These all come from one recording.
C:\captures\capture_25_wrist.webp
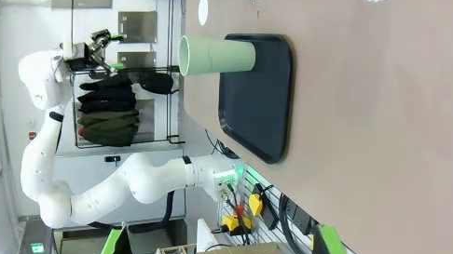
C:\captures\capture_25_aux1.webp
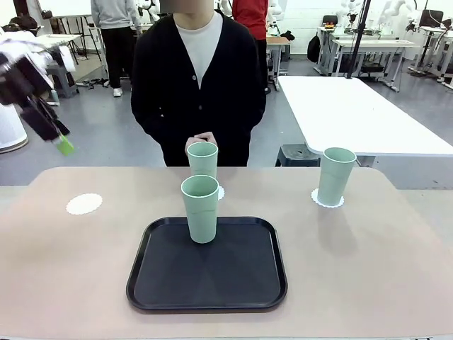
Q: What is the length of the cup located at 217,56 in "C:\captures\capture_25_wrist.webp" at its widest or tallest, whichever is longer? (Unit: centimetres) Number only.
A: 16.8
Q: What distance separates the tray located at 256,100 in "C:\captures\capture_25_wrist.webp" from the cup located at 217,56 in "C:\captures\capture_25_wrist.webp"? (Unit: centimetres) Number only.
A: 13.5
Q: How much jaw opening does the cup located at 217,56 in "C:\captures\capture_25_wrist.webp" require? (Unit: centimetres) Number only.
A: 7.2
